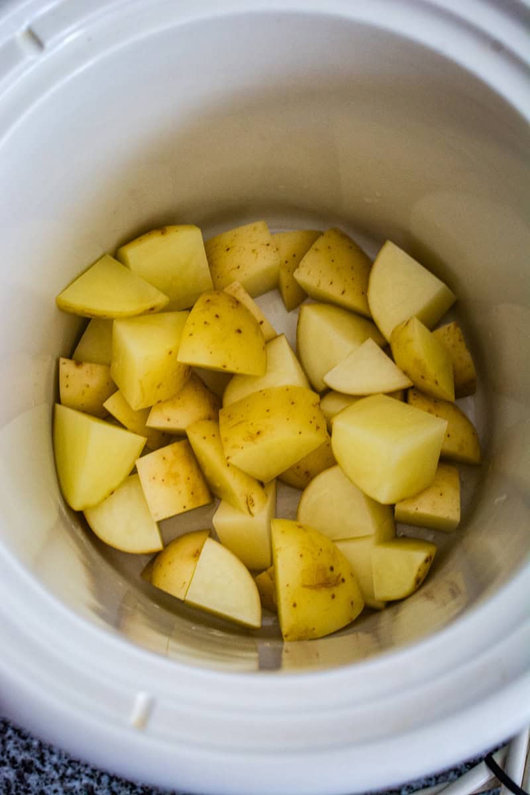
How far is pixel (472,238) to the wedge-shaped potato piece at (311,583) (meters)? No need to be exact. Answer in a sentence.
In the real scene, pixel (472,238) and the wedge-shaped potato piece at (311,583) are separated by 0.16 m, point to point.
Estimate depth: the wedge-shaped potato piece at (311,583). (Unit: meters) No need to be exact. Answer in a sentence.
The camera's distance to the wedge-shaped potato piece at (311,583) comes out to 0.40 m.
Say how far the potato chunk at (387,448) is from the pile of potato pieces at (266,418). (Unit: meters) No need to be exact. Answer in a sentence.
The segment joining the potato chunk at (387,448) and the pile of potato pieces at (266,418) has a length of 0.05 m.
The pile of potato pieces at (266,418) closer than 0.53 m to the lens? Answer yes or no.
Yes.
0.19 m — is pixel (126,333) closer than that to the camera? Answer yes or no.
No.
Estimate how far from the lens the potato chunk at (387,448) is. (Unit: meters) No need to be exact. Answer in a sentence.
From the viewpoint of this photo, the potato chunk at (387,448) is 0.41 m away.
